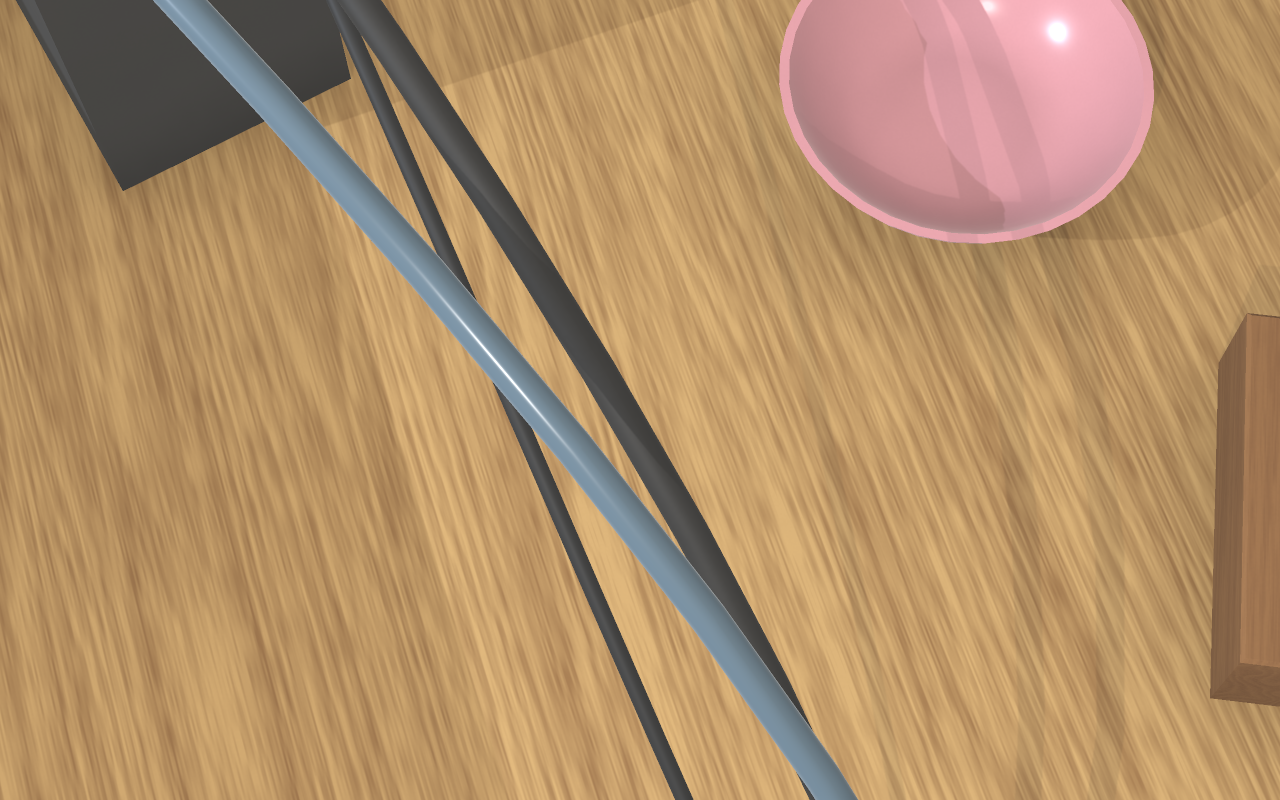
[request] What's the z-distance of point 751,672 from the camera (centimetres)?
[reply] 33.5 cm.
[request] What's the z-distance of point 831,30 from the camera (centimetres)?
[reply] 67.9 cm.
[request] What's the z-distance of the bowl seen at 968,109 from the camera (centimetres)?
[reply] 68.3 cm.
[request] What's the z-distance of point 1091,15 from the camera (centimetres)?
[reply] 67.5 cm.
